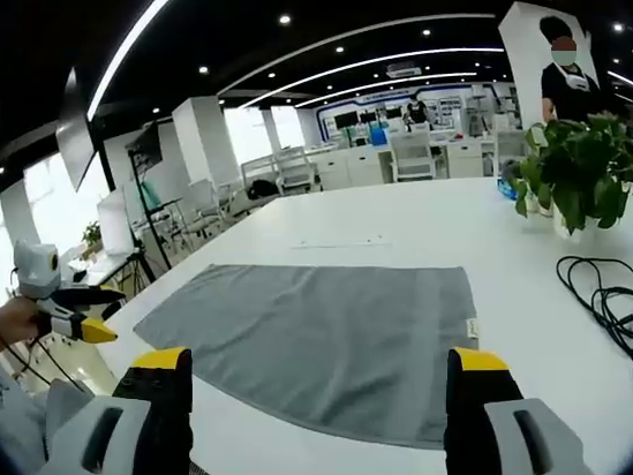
closest to cam between the point at (125, 310) and the point at (175, 118)? Answer in JSON.
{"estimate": "point at (125, 310)"}
I'd like the distance from the camera to the point at (236, 303). In m, please. Roughly is fine. Answer in JSON.
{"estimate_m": 0.5}
Give me the range from the camera to the point at (215, 158). In m, please. Roughly is fine. Answer in JSON.
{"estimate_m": 4.2}
For this image, determine the depth of the point at (197, 127). In m, please. Roughly is fine. Answer in JSON.
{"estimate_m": 3.9}
Depth estimate for the point at (304, 128), please. In m, please. Roughly is fine. Answer in JSON.
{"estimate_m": 6.1}
What's the distance to the point at (303, 321) from the camera position (m)? Roughly is fine. Answer in JSON.
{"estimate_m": 0.4}
need distance the point at (215, 158) to the point at (125, 310)
In m, please. Roughly is fine. Answer in JSON.
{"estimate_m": 4.3}
